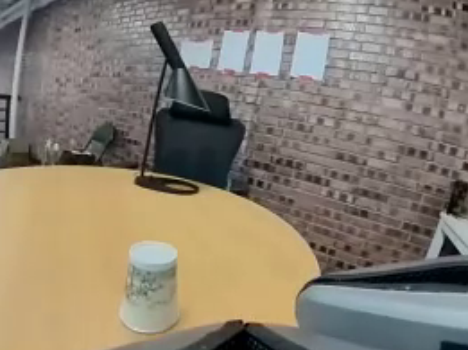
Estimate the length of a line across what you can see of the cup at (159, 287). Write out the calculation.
Actual span ≈ 5.9 cm
Opposite edges: (126, 287), (178, 287)
Span in the image = 178 - 126 = 52 px
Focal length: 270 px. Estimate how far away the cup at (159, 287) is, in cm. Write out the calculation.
Distance from the camera = focal length · actual span / span in the image = 270 · 5.9 / 52 = 30.6 cm
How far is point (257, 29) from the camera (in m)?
1.722
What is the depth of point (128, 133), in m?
2.435
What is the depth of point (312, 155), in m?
1.674
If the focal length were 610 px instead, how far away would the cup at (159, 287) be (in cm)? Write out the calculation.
Distance from the camera = focal length · actual span / span in the image = 610 · 5.9 / 52 = 69.2 cm
